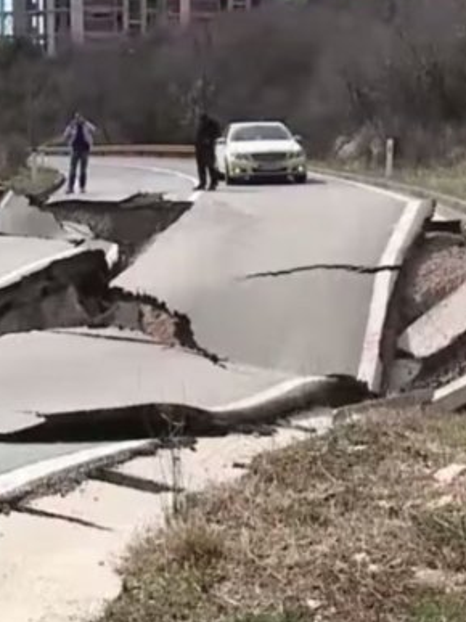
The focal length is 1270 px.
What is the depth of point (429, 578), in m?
5.47
